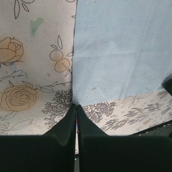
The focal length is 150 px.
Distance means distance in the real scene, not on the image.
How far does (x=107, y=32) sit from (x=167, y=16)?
0.060m

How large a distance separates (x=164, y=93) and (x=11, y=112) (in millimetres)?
190

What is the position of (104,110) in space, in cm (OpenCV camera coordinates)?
(2.1, 2.8, 17.7)

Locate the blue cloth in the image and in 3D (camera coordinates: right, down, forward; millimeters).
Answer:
(127, 46), at (36, -34, 135)

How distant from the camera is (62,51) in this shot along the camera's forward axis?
0.367 ft

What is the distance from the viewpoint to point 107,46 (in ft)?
0.413

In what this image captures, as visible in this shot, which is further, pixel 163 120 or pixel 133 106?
pixel 163 120

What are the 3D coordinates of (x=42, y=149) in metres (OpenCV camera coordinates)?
(-0.009, 0.013, 0.032)

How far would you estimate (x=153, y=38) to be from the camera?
144 millimetres

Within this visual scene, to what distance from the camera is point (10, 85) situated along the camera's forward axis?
0.109 meters

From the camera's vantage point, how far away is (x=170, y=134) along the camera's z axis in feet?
1.029

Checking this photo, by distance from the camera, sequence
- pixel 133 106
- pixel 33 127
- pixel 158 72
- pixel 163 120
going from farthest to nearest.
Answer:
pixel 163 120 → pixel 133 106 → pixel 158 72 → pixel 33 127

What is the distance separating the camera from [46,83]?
0.122m

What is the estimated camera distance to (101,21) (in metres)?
0.111

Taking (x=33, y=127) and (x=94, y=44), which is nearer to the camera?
(x=94, y=44)

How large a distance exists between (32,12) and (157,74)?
14.6 centimetres

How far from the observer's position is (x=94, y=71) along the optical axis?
5.35 inches

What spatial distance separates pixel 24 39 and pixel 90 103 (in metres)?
0.089
